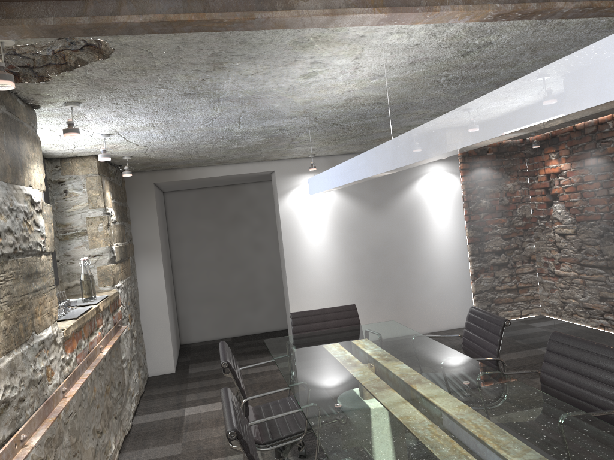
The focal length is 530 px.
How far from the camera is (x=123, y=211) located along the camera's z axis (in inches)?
203

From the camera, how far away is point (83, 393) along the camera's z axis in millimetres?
2837

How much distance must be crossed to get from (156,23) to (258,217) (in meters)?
5.70

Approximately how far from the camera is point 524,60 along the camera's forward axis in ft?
8.74

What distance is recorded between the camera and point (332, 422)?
6.52ft

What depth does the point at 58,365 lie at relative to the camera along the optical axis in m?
2.46

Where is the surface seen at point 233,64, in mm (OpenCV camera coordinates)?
(-307, -689, 2219)

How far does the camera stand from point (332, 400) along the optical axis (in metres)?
2.22

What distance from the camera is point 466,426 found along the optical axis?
1823mm

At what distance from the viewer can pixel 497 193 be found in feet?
18.0

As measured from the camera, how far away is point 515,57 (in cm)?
259

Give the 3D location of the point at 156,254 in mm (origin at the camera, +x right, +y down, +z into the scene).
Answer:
(-1577, 261, 5585)

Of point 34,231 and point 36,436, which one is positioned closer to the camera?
point 36,436

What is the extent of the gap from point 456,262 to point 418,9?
4956mm

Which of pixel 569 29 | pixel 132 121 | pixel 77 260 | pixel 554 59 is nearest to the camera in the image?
pixel 569 29

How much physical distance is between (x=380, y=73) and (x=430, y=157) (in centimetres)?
109

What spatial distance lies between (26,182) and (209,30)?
4.15 ft

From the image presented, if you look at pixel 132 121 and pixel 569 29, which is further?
pixel 132 121

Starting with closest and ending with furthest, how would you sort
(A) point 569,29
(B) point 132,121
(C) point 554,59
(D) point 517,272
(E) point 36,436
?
(E) point 36,436 < (A) point 569,29 < (C) point 554,59 < (B) point 132,121 < (D) point 517,272

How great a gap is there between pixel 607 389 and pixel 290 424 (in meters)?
1.46

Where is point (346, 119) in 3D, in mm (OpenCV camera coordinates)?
(285, -790, 3799)

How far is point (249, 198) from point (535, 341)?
3.89 m
